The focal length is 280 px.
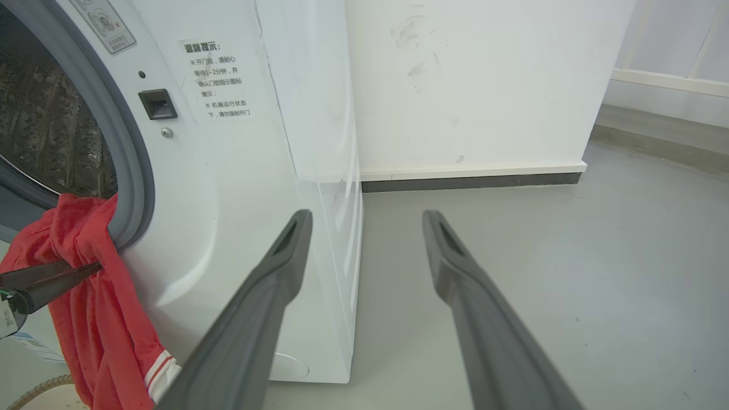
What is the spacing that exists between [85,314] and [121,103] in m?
0.279

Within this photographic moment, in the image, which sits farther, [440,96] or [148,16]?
[440,96]

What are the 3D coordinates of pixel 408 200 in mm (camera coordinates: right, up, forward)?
(146, 3, 897)

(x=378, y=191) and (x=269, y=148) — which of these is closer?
(x=269, y=148)

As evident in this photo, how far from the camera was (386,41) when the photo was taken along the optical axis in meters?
0.704

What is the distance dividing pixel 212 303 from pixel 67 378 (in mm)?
277

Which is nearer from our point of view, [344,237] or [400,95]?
[344,237]

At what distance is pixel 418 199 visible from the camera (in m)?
0.897

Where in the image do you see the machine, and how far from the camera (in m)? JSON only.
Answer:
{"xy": [228, 171], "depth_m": 0.222}

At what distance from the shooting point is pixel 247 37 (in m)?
0.167

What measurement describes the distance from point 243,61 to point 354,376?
50.7 centimetres

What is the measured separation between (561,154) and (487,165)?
21.5 centimetres

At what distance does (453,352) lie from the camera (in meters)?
0.502

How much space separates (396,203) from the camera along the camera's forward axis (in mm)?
893

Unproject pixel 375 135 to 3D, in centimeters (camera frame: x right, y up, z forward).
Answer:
(4.0, 19.8, 84.0)

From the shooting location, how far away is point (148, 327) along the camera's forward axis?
1.075 feet

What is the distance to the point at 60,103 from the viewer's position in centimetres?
53.3

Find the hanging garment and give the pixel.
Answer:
(86, 285)

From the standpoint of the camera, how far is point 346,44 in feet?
1.914

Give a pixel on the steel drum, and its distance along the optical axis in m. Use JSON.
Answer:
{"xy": [52, 113], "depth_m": 0.517}
